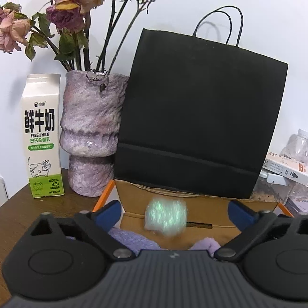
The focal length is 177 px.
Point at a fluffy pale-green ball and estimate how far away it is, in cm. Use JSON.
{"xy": [166, 217], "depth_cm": 26.8}
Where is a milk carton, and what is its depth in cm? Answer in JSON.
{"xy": [42, 137], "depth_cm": 24.2}
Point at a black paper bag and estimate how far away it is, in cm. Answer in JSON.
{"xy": [199, 113], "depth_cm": 26.6}
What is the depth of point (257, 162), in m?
0.280
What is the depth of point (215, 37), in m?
0.315
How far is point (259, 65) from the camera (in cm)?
22.8
